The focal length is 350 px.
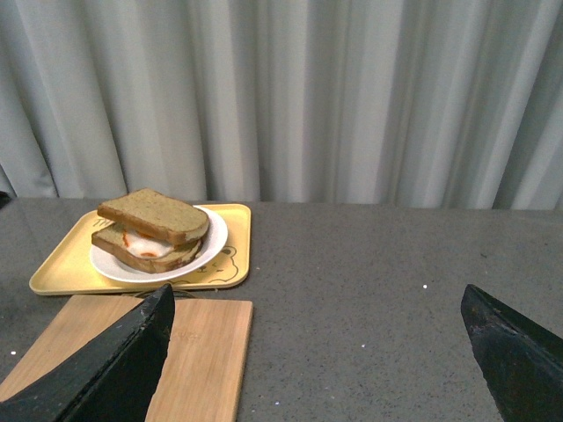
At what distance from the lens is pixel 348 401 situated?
0.350 m

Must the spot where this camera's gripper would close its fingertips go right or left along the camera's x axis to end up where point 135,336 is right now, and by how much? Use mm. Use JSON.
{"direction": "left", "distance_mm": 40}

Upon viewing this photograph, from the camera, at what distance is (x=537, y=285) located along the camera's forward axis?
1.641 ft

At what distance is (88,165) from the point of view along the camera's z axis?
0.684 metres

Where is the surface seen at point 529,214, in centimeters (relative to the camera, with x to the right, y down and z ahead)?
(47.8, -0.1, 67.2)

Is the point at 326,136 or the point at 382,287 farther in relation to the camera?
the point at 326,136

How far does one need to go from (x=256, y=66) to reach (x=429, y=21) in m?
0.298

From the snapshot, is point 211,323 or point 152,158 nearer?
point 211,323

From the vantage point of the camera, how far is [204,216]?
53.3cm

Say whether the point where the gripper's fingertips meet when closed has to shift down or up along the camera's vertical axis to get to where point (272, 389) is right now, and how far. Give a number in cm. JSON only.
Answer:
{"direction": "down", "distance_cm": 15.8}

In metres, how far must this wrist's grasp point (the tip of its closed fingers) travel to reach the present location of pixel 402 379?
0.334

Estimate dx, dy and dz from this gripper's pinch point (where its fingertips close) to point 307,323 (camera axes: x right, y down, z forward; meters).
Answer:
(0.024, 0.113, 0.338)

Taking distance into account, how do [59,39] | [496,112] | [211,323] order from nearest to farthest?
[211,323], [59,39], [496,112]

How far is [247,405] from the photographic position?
1.143ft

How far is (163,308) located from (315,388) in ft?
1.051

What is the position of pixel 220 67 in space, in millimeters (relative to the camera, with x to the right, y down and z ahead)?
(-105, -253, 596)

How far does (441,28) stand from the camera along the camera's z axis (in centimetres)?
56.7

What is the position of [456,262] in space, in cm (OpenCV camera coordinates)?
(27.2, 7.4, 54.5)

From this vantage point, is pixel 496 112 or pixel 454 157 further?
pixel 454 157

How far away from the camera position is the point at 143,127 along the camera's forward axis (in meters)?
0.647

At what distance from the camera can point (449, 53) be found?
0.573 metres

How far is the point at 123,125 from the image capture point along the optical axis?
26.04 inches

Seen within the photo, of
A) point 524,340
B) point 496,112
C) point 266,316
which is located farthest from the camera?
point 496,112

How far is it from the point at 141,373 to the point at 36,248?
0.632 m

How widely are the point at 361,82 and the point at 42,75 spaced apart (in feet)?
1.766

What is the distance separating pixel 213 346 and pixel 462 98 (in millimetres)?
564

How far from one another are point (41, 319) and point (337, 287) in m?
0.392
